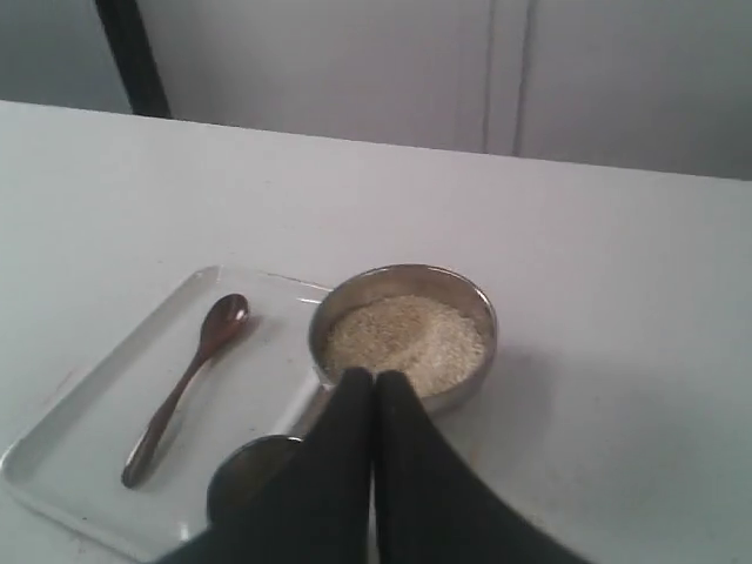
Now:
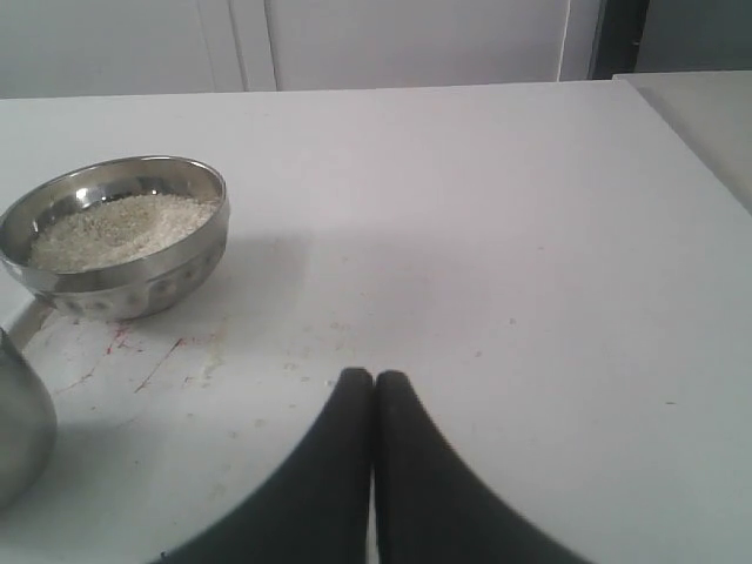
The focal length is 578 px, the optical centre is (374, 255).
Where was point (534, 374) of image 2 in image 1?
out of view
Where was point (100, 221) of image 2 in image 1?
[379, 317]
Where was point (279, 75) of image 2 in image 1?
[525, 110]
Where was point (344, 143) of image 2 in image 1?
[599, 233]
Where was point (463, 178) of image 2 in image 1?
[736, 310]
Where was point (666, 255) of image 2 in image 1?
out of view
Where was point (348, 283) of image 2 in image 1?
[597, 426]
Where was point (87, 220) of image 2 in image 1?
[369, 315]
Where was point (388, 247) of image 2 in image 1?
[643, 388]
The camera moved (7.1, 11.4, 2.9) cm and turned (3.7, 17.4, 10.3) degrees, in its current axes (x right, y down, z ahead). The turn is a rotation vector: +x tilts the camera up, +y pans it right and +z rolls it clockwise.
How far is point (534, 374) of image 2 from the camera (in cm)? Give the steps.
In image 1: out of view, so can't triangulate
Depth ≈ 34.7 cm
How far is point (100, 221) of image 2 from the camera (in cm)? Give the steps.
In image 1: (379, 317)
Lens distortion: small
Corrected for the turn = (379, 317) rotated by (-3.7, -17.4, -10.3) degrees = (214, 373)
Parallax in y = 373 − 221 = 152 px
Pixels from centre = 373 − 255 = 118 px
Depth = (focal length × move down − pixels from centre × move ahead) ÷ parallax = (578 × 11.4 − 118 × 2.9) ÷ 152 = (6589.2 − 342.2) ÷ 152 = 6247 ÷ 152 = 41.1 cm
